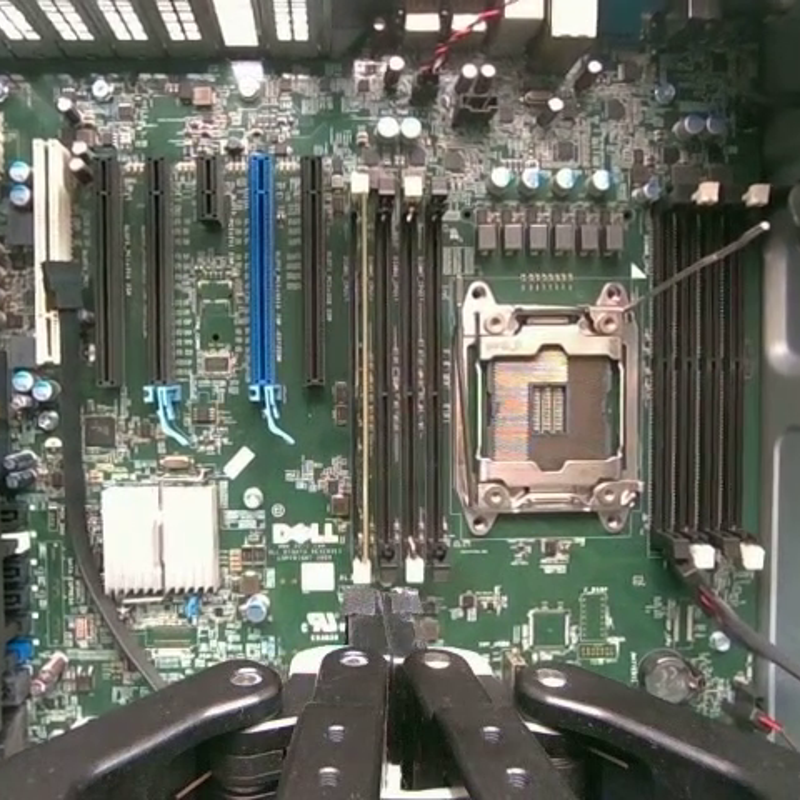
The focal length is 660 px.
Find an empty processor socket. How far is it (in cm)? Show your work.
Position in the image: (545, 409)
Endpoints: (545, 306), (548, 511)
Size in pixels = √((548 − 545)² + (511 − 306)²) = 205 px
Actual size ≈ 8.3 cm
Distance = focal length × actual size ÷ size in pixels = 660 × 8.3 ÷ 205 = 26.7 cm
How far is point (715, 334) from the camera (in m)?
0.270
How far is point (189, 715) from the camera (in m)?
0.089
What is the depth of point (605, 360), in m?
0.269
